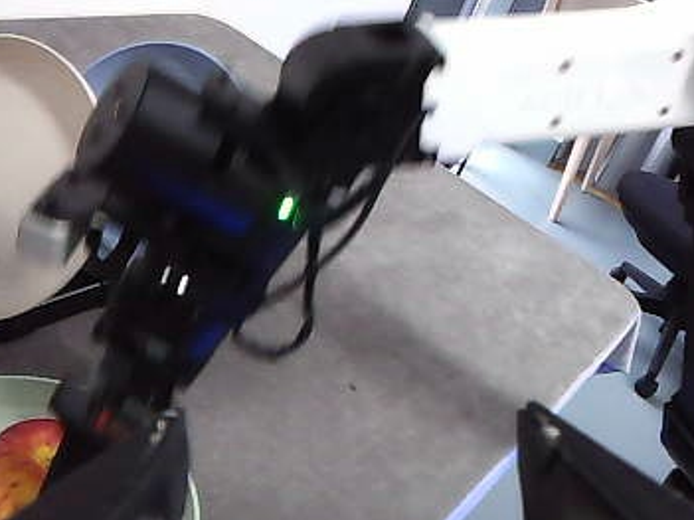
(1) Am I, at my fingertips, closer than 70 centimeters to the apple at (x=16, y=471)? (Y/N)
Solution: Y
